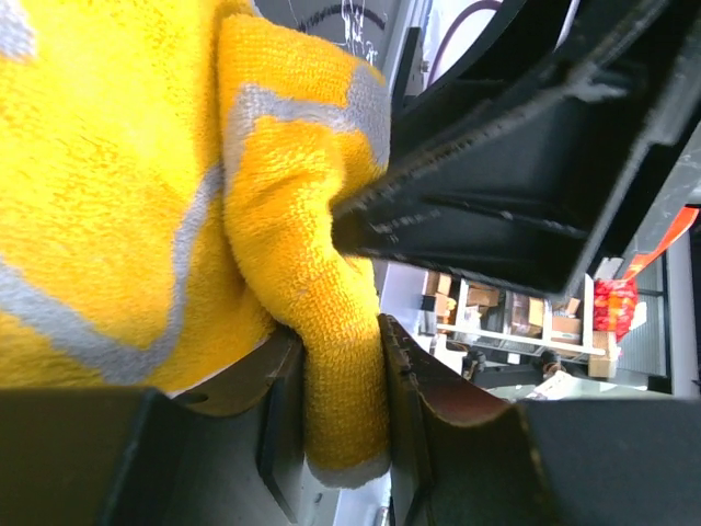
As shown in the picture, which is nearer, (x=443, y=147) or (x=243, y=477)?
(x=243, y=477)

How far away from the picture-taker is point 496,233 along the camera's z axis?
0.137 meters

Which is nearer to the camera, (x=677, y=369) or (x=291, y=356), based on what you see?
(x=291, y=356)

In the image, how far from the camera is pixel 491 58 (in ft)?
0.470

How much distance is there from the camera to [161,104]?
0.327 ft

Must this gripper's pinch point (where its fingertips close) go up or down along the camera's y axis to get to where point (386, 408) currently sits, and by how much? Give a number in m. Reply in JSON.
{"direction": "down", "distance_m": 0.019}

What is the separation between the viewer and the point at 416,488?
0.065 m

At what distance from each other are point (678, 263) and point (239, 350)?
14.397ft

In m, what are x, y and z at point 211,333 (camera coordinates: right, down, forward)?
(-0.043, 0.021, 0.132)

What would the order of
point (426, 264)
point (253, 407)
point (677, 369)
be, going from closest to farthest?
point (253, 407) → point (426, 264) → point (677, 369)

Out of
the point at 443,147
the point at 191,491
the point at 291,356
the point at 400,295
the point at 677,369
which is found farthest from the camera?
the point at 677,369

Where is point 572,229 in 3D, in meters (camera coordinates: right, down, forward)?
(0.065, -0.011, 0.125)

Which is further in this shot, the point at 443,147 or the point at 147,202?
the point at 443,147

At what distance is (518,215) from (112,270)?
11.1cm

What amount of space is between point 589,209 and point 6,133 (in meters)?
0.135

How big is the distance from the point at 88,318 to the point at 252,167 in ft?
0.176

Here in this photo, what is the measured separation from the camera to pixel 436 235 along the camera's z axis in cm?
13.7

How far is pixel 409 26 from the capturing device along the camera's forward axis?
0.369 meters

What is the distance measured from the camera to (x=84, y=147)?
8.4cm

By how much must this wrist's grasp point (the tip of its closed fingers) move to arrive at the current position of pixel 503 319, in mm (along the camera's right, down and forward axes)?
(1306, 433, 3530)

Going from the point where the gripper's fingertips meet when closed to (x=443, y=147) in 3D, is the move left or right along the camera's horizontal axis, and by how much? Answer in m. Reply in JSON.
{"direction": "right", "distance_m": 0.028}

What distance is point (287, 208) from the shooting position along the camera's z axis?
11.3cm

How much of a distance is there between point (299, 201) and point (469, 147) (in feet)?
0.165

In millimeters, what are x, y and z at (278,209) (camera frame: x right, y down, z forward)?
(-19, -15, 113)

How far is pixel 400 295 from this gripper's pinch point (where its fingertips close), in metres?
0.375

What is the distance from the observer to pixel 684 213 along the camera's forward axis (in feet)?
0.457

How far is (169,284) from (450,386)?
77 millimetres
